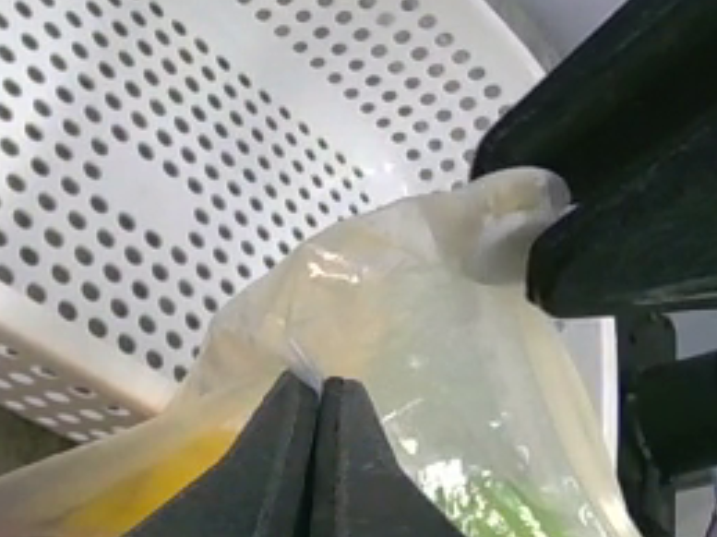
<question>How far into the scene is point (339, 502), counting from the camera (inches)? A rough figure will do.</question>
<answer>4</answer>
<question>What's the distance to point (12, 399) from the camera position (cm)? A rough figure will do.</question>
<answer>30</answer>
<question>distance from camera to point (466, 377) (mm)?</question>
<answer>161</answer>
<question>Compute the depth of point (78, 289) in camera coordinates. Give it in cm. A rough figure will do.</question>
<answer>35</answer>
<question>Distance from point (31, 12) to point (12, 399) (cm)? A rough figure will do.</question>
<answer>14</answer>
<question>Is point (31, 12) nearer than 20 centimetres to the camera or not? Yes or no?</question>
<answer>No.</answer>
